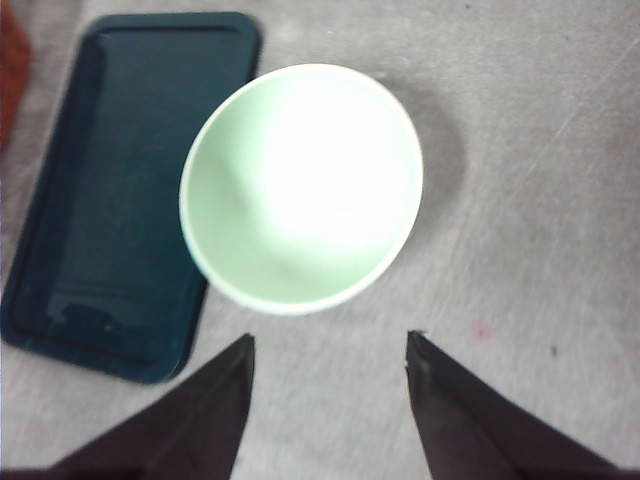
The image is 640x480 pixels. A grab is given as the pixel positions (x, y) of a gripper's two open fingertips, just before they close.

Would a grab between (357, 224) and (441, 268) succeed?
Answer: Yes

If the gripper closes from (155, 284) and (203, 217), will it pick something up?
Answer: No

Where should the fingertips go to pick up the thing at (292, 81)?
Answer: [[221, 296], [260, 253]]

